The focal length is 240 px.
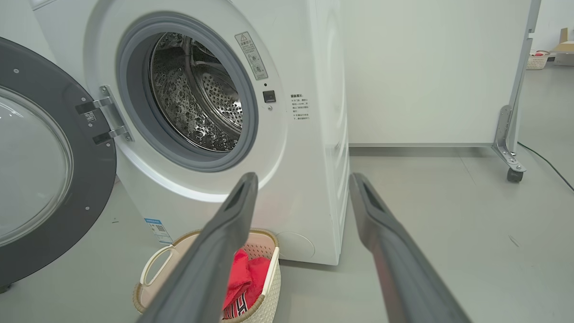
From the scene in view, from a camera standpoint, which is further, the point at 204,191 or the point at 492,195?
the point at 492,195

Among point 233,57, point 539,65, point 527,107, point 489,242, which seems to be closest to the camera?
point 233,57

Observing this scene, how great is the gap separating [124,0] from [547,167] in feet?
3.98

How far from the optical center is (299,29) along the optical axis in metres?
0.31

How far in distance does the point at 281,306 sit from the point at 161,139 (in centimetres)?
43.9

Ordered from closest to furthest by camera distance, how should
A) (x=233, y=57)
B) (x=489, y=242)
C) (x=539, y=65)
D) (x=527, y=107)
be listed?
(x=233, y=57), (x=489, y=242), (x=527, y=107), (x=539, y=65)

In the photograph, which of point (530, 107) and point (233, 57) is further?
point (530, 107)

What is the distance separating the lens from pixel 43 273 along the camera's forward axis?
70.3cm

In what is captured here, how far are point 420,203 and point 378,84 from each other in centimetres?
42.3

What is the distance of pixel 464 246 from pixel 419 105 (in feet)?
1.58

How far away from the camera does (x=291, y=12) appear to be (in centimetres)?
30.4

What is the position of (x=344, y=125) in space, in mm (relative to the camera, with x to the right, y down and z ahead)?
(160, -99, 653)

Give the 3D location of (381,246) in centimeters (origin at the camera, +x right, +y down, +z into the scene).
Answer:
(2.8, 2.5, 6.8)

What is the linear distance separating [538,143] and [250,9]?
116.4cm

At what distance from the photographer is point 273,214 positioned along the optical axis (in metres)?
0.49

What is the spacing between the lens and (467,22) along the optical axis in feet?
2.12

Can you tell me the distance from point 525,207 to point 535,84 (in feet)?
4.68

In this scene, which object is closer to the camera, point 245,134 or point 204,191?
point 245,134

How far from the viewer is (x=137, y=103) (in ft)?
1.57

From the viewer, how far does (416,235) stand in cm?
59.6

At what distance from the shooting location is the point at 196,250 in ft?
0.22

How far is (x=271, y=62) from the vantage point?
0.35 metres

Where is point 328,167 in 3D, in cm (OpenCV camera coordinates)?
(7.3, 1.2, 41.5)
